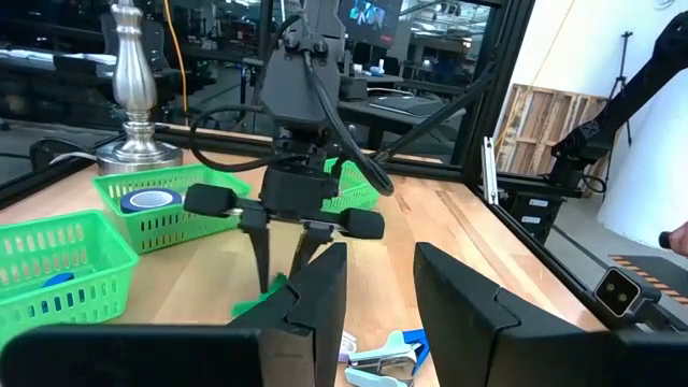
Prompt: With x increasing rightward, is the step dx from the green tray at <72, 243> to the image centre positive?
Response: Yes

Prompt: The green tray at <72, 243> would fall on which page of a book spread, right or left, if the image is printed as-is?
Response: Left

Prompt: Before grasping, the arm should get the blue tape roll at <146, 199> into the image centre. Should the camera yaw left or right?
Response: Left

